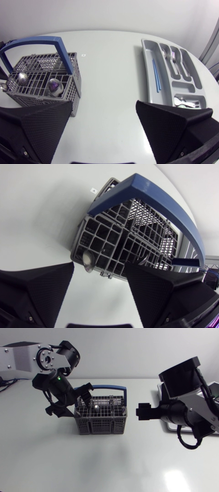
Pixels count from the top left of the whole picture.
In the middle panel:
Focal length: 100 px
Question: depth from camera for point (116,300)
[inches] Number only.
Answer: 11.5

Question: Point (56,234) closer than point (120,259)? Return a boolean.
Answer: False

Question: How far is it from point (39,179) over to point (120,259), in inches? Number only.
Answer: 11.3

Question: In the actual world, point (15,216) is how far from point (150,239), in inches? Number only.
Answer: 12.3

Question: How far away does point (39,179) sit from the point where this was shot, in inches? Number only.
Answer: 7.4

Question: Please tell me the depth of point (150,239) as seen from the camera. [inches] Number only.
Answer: 7.1

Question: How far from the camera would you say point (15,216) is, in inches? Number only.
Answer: 6.7

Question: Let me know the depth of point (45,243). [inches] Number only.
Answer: 8.3

